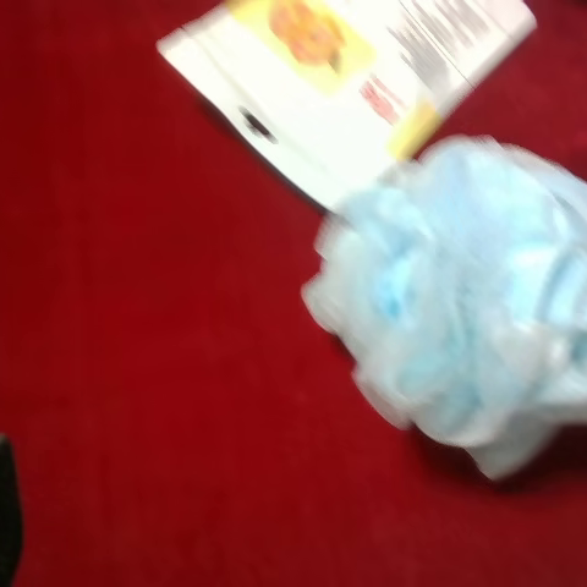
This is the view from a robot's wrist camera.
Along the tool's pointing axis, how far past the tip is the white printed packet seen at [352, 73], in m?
about 0.34 meters
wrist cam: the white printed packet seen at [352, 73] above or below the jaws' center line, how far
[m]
up 0.03 meters
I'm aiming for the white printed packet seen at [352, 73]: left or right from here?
right
